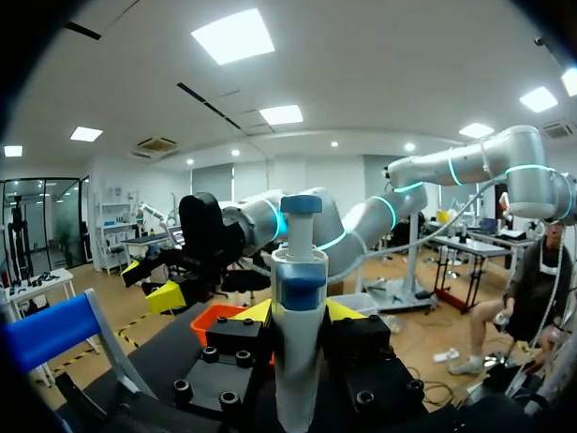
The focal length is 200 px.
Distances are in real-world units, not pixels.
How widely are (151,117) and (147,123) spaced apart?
21.8cm

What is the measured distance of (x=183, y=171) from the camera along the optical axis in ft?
18.902

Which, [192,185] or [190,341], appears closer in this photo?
[190,341]

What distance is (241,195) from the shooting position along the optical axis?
565.6 cm

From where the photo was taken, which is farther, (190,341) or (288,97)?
(288,97)

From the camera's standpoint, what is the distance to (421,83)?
5.266 ft

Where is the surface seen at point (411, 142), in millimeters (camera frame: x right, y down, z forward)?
(2774, -1718, 3681)

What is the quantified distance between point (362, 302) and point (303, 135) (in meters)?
3.165

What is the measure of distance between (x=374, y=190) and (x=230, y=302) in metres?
4.491

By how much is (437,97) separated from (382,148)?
2.609 m

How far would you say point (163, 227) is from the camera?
238.9cm

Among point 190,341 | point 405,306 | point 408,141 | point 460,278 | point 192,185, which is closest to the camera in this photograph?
point 190,341

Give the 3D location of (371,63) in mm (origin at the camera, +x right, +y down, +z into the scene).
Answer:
(839, -1625, 1487)

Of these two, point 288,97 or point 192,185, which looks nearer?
point 288,97

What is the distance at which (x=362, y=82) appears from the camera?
188.0cm

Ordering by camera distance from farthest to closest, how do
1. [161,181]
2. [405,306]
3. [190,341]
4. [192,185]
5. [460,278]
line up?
1. [192,185]
2. [161,181]
3. [460,278]
4. [405,306]
5. [190,341]

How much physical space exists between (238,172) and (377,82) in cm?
458.4

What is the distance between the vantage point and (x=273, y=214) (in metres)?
0.377

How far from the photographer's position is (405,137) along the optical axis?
327.0 centimetres

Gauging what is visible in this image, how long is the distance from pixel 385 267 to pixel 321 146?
3.025m

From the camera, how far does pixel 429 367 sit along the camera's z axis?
83.8 centimetres

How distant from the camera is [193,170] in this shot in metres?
5.898

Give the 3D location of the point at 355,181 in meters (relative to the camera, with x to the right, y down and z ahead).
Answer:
(1.787, -0.955, 5.077)
